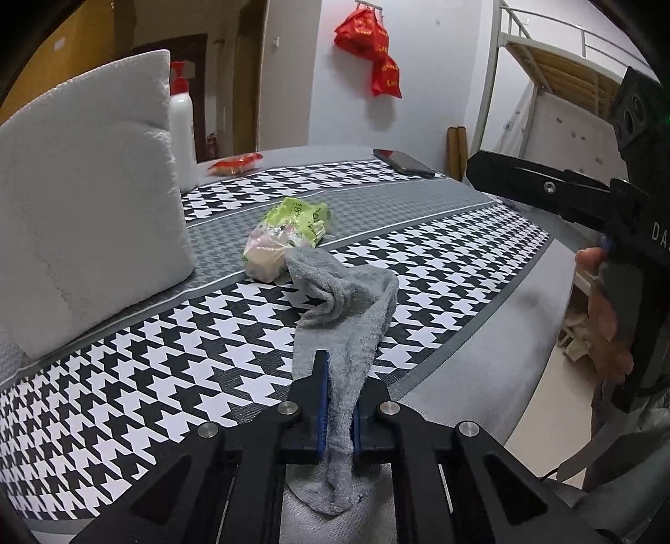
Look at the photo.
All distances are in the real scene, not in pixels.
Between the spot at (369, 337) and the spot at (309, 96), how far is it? 57 inches
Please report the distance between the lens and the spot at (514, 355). 6 inches
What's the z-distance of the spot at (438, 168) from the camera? 79 inches
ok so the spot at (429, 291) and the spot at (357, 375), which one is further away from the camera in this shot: the spot at (429, 291)
